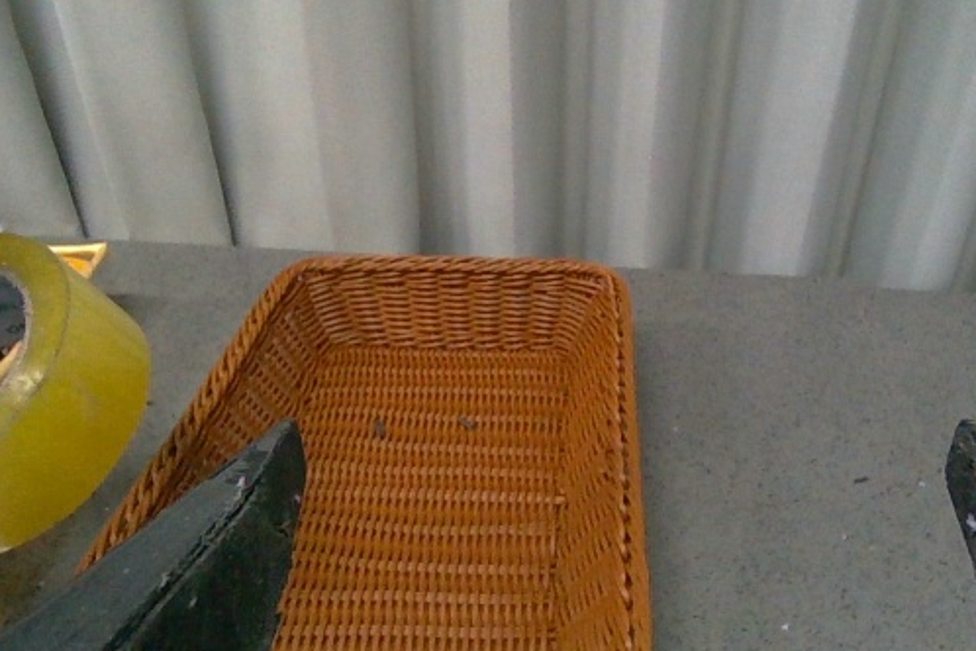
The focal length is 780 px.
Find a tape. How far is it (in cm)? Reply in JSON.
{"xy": [24, 455], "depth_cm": 25.7}
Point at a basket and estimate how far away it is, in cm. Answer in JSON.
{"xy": [469, 583], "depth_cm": 39.5}
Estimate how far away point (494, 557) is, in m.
0.407
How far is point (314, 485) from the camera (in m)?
0.452
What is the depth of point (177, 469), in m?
0.393
